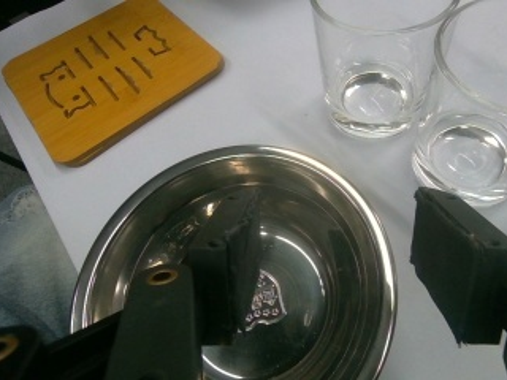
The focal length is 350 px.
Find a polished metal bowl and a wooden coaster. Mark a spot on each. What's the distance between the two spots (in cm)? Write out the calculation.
Polished metal bowl: pixel (322, 309), depth ≈ 17.6 cm
Wooden coaster: pixel (100, 76), depth ≈ 26.9 cm
Gap across the image ≈ 22.8 cm
Depth gap = 26.9 − 17.6 = 9.3 cm
Distance = √(gap across the image² + depth gap²) = √(22.8² + 9.3²) = 24.6 cm
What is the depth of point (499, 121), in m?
0.132
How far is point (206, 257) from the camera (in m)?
0.071
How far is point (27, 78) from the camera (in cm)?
27.6
